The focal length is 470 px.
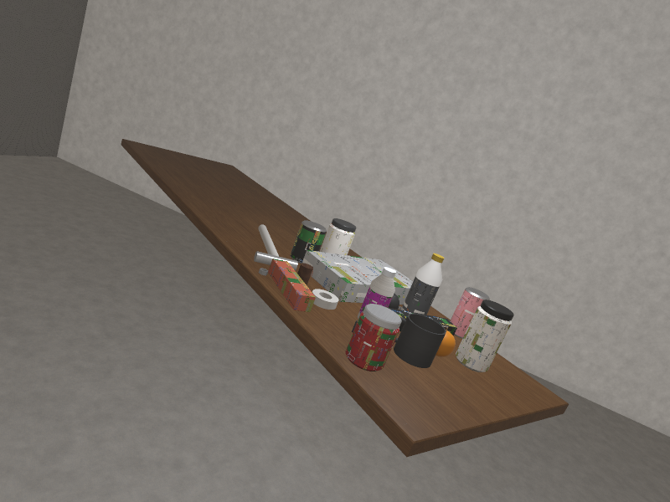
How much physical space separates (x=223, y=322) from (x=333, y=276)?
1.482 metres

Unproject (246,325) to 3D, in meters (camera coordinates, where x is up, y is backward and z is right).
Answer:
(-0.403, -2.561, -0.481)

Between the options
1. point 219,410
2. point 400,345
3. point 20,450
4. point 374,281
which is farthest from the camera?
point 219,410

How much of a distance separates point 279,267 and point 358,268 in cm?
25.9

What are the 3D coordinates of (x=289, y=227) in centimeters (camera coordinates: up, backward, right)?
(8.0, -163.5, -15.9)

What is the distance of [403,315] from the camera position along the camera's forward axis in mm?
1110

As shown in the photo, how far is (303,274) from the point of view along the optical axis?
1.122 meters

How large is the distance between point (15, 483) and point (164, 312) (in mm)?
1153

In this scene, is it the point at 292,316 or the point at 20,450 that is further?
the point at 20,450

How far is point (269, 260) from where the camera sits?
3.932 ft

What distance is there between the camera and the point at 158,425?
164.8 cm

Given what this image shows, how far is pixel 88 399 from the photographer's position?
1.646 m

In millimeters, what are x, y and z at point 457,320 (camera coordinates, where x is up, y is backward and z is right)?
(-179, -1203, 314)

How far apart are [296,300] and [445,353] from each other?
0.343 m

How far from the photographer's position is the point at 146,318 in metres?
2.270

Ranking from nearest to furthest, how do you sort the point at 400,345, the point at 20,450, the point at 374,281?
the point at 400,345 → the point at 374,281 → the point at 20,450

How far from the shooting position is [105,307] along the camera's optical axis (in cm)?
223.2

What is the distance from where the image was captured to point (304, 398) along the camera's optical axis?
2108 millimetres

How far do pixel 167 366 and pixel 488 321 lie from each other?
4.779 ft

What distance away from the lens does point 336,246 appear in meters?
1.371

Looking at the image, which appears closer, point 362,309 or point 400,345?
point 400,345

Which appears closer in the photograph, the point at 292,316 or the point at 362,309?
the point at 292,316

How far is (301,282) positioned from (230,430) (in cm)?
96.2
